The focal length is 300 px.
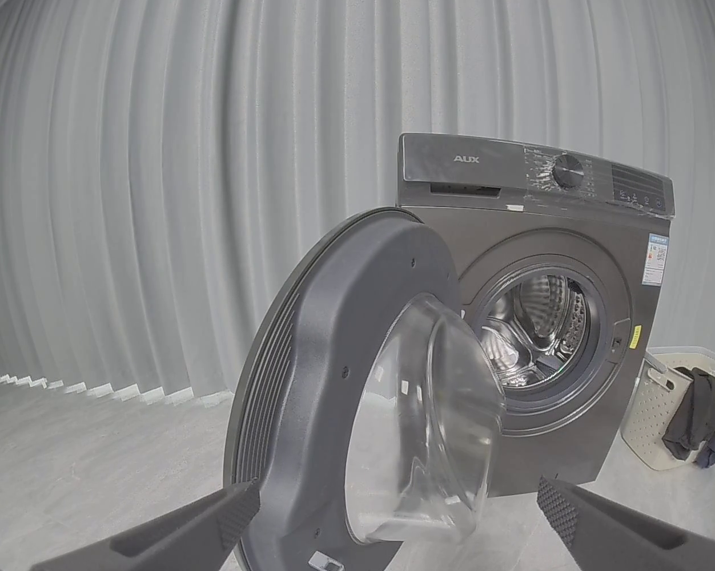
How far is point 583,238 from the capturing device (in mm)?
467

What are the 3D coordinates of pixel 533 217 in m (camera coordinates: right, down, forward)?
(0.303, -0.128, 0.468)

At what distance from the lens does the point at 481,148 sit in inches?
18.14

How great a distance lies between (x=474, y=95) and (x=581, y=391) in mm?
993

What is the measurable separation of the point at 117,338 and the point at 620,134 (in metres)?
2.299

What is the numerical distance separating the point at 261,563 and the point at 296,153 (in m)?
1.080

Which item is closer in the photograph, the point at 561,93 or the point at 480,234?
the point at 480,234

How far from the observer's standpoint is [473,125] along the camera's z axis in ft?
3.093

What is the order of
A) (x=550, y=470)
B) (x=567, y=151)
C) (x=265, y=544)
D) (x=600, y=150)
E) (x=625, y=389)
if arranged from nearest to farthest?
(x=265, y=544), (x=567, y=151), (x=625, y=389), (x=550, y=470), (x=600, y=150)

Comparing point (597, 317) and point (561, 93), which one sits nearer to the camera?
point (597, 317)

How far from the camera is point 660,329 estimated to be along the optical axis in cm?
98.2

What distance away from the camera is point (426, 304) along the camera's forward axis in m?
0.278

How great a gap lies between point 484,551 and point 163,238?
1.427 meters

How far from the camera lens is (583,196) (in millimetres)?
441

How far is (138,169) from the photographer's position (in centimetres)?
99.9

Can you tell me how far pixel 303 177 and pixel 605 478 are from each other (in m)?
1.378

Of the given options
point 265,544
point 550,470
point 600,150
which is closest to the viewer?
point 265,544

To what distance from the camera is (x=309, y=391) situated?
0.558ft

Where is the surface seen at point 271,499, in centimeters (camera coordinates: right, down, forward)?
(-5.7, 12.9, 15.1)

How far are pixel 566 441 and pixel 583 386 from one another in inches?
6.23

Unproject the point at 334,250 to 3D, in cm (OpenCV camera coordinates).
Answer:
(-1.6, -2.5, 21.0)

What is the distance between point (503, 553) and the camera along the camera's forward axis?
1.464 feet

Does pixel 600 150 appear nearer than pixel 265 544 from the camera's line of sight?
No
